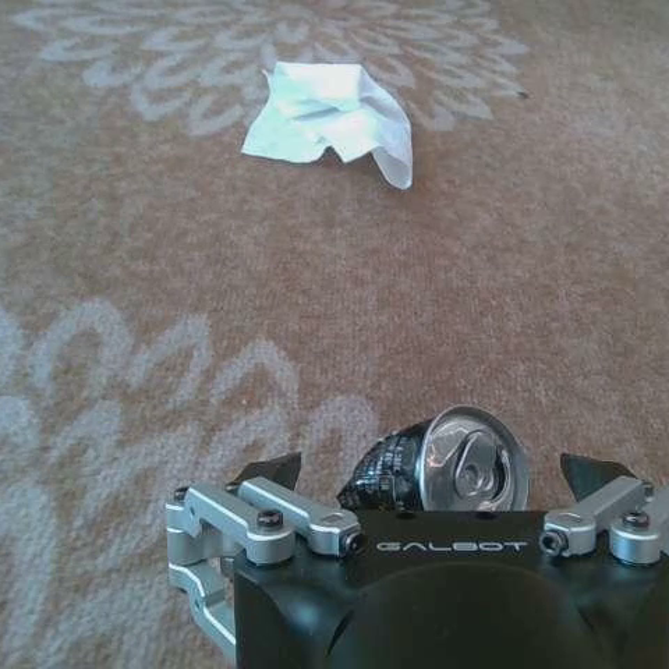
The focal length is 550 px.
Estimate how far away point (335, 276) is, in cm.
31.1
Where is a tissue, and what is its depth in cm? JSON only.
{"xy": [321, 105], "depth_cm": 39.5}
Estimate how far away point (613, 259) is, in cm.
36.4
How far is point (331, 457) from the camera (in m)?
0.243
